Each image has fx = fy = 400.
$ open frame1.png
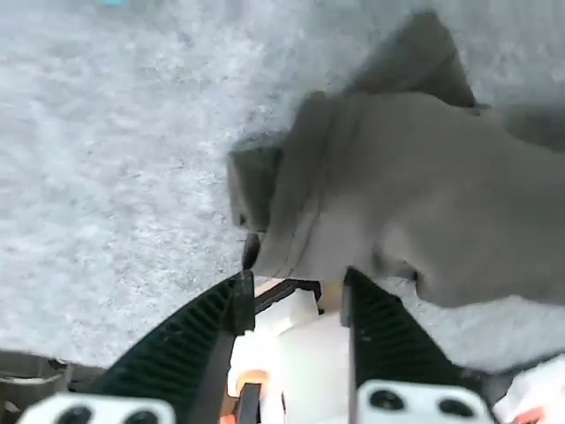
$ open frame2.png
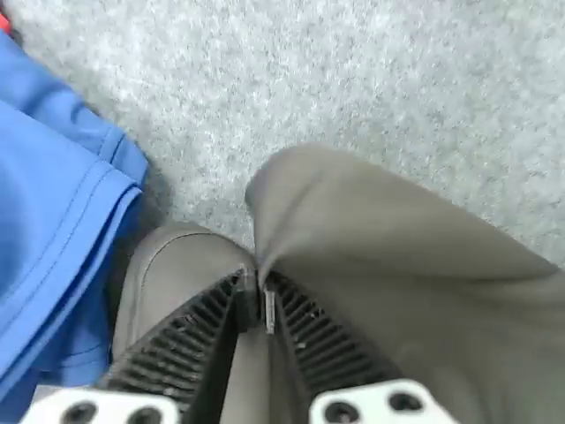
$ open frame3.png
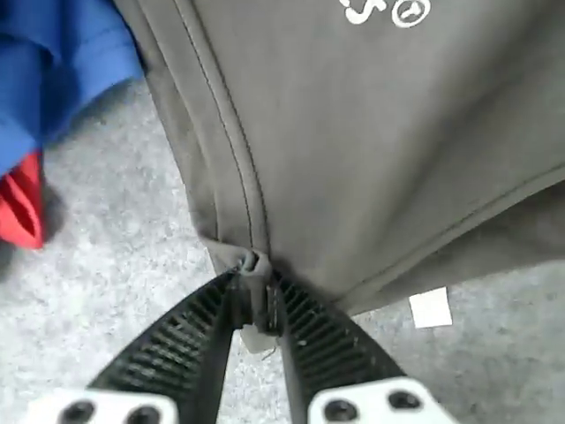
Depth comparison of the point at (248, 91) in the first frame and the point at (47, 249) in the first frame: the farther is the point at (47, 249) in the first frame.
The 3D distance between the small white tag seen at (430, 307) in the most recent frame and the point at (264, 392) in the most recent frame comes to 8.0 cm.
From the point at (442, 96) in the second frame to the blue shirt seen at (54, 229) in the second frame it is 20.5 cm.
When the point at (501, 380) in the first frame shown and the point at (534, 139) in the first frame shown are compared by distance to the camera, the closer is the point at (534, 139) in the first frame shown.
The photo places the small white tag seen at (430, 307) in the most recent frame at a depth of 16.5 cm.
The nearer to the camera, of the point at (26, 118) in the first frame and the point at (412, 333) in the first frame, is the point at (412, 333) in the first frame.
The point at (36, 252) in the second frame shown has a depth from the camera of 16.7 cm.
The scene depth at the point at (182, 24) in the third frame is 13.2 cm.
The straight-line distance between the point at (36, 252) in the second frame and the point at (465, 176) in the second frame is 21.9 cm.
